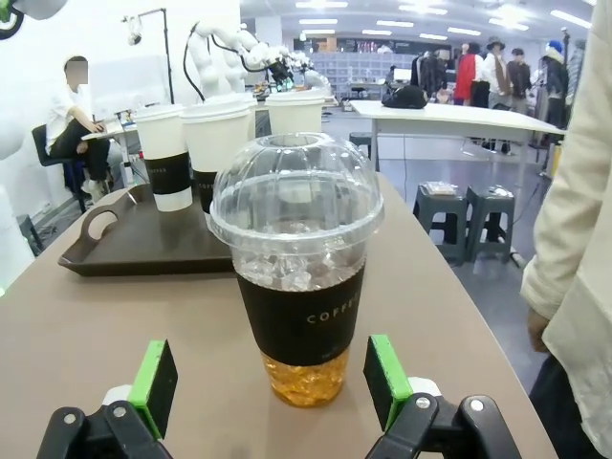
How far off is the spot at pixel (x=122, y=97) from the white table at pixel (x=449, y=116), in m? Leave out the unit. 1.983
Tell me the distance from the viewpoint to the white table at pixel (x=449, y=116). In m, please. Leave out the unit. 1.590
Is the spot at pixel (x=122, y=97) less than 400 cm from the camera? Yep
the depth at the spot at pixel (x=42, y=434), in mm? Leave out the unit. 183
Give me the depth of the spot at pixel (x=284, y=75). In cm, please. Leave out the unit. 218.4
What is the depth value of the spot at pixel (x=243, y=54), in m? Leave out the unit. 2.090
